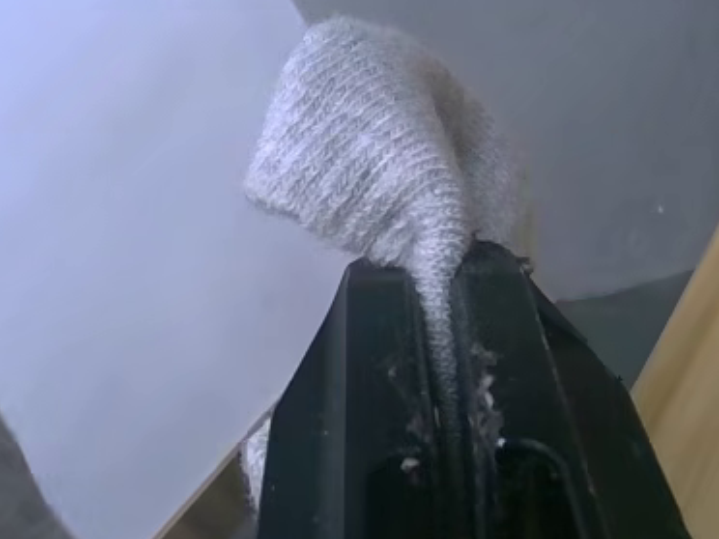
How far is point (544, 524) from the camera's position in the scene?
0.064m

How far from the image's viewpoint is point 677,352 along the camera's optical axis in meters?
0.310

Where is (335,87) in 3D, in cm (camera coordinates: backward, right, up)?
(-9.6, -0.3, 2.3)

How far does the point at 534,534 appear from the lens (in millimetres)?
65

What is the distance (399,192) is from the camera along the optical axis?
9.0 centimetres

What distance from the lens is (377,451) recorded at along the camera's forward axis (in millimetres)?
66

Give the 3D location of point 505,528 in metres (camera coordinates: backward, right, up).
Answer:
(-0.066, 0.012, -0.022)

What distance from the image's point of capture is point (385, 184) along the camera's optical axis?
0.298 feet

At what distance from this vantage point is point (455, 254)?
0.086 m

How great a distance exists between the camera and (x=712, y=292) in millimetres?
323

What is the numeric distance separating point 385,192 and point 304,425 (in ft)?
0.101

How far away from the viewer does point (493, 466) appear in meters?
0.065

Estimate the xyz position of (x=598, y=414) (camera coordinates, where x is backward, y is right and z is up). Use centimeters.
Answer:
(-6.9, 2.2, -1.3)
